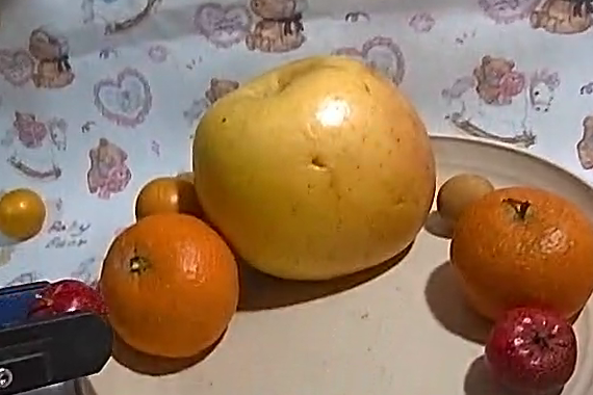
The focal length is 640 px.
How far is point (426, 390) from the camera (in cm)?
19.6
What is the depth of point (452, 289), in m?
0.227
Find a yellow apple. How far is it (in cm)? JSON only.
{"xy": [312, 162], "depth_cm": 20.1}
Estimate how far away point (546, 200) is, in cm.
20.0
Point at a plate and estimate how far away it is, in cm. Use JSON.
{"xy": [393, 340], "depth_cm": 21.4}
